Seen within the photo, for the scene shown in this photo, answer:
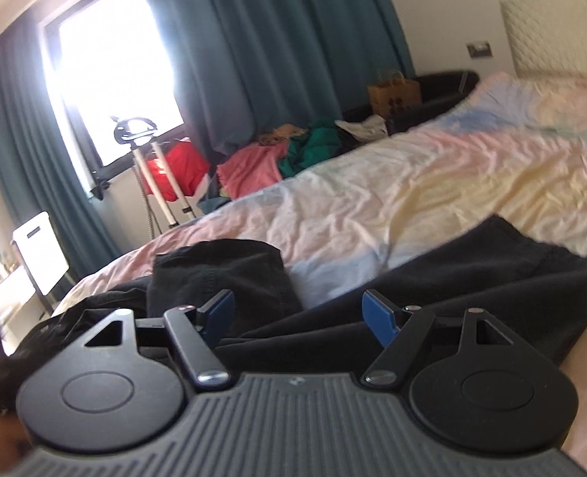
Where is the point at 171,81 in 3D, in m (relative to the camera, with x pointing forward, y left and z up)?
(1.368, 0.707, 0.891)

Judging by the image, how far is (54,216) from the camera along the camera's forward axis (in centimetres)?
144.7

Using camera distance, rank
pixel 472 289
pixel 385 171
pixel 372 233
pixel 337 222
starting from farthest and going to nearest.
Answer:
1. pixel 385 171
2. pixel 337 222
3. pixel 372 233
4. pixel 472 289

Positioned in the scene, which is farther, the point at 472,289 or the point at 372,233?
the point at 372,233

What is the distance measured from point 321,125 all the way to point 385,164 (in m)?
0.777

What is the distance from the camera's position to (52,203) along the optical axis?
142.2cm

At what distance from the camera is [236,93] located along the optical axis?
1477 mm

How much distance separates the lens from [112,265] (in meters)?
0.624

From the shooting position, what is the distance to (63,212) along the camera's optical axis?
1450 mm

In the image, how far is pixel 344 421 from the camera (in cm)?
4.5

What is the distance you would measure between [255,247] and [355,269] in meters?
0.144

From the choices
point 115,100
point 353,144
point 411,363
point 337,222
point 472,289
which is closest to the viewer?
point 411,363

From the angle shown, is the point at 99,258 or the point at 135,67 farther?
the point at 99,258

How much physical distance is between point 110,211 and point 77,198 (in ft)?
0.860

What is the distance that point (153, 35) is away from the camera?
1340 millimetres

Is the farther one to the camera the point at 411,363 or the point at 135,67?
the point at 135,67

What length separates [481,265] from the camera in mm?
282

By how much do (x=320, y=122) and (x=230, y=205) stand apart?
84.7 cm

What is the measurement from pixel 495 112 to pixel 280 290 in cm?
86.5

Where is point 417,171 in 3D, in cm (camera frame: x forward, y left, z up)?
(56.2, -26.3, 14.1)

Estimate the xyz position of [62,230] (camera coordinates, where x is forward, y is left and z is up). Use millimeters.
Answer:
(1484, 1558, 42)

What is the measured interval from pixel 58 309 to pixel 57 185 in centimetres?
137.2

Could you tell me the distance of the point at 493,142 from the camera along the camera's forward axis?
1.807 ft
